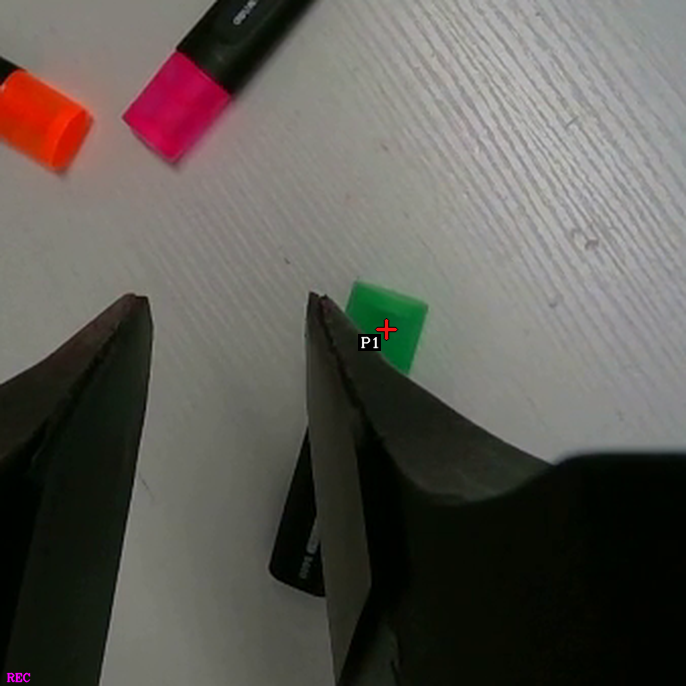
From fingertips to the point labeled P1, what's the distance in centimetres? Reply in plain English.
Around 12cm to the point labeled P1.

